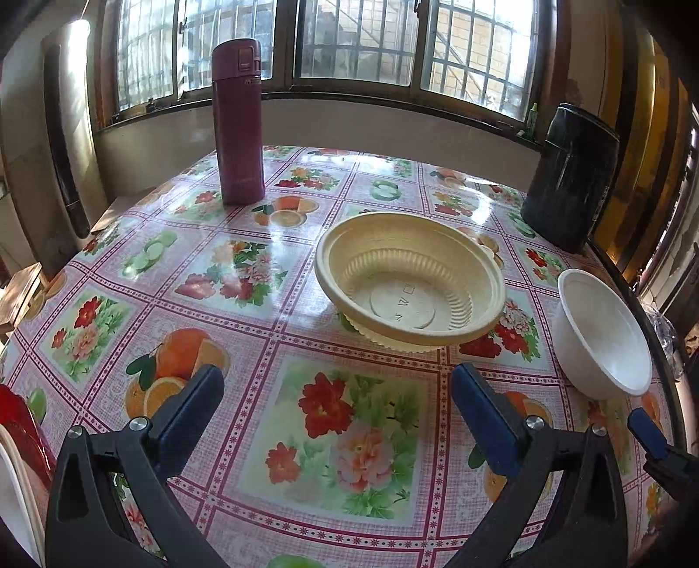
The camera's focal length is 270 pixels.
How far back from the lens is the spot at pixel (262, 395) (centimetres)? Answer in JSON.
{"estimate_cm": 15.6}
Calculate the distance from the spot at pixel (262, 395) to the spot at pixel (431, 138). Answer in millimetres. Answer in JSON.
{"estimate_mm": 1182}
